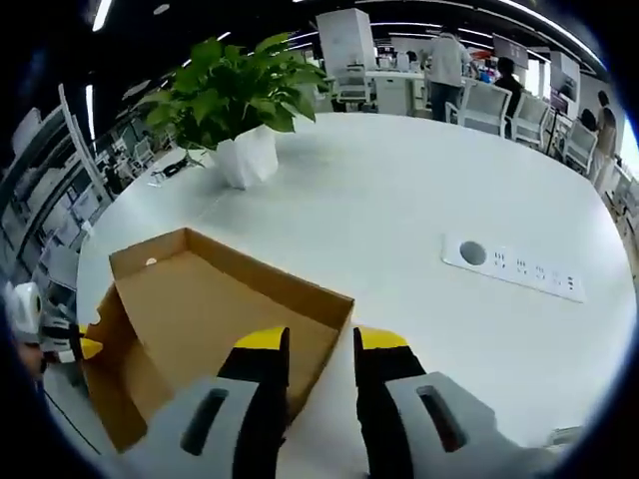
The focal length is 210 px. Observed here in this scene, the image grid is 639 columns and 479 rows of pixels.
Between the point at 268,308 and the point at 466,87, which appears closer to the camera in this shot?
the point at 268,308

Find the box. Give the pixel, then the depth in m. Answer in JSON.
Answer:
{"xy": [200, 319], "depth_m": 0.187}

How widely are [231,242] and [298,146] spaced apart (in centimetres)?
36.2

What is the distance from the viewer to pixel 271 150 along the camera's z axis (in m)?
0.437

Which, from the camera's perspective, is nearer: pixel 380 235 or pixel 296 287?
pixel 296 287

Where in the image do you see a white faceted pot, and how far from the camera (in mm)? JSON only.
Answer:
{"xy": [249, 159], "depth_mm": 394}

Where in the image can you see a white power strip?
[514, 267]

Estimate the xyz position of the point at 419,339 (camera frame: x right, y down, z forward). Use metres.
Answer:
(0.102, 0.107, 0.181)

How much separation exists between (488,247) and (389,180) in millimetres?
217

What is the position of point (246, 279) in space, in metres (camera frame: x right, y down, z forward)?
(-0.091, 0.054, 0.242)

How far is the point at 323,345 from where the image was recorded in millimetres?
177

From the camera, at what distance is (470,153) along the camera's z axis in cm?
40.7

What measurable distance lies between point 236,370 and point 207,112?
0.307 m

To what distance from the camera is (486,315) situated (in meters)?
0.173

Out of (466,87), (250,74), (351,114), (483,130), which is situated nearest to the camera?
(250,74)

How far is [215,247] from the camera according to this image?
26.3 centimetres

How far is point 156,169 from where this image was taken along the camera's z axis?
902mm

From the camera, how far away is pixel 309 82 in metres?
0.322

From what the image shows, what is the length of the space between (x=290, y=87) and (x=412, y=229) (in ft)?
1.133

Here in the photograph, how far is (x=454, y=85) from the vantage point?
140.0cm
